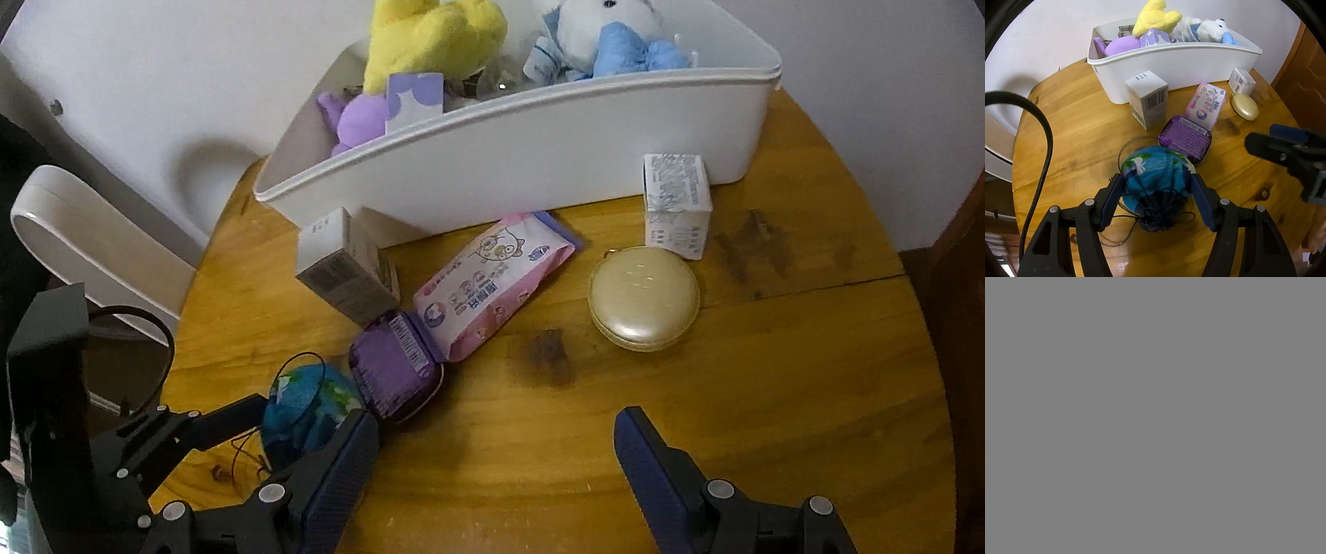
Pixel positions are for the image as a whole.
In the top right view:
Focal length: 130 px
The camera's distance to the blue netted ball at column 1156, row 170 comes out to 107 millimetres.
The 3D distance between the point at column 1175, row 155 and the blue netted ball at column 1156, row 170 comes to 24 millimetres.
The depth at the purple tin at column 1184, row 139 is 137 millimetres.
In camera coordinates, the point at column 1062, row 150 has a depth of 159 millimetres.
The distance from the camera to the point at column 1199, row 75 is 179 millimetres.
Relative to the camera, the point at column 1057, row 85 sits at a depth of 217 millimetres.
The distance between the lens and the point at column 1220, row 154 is 151 millimetres.
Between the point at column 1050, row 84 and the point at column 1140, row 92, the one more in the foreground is the point at column 1140, row 92.
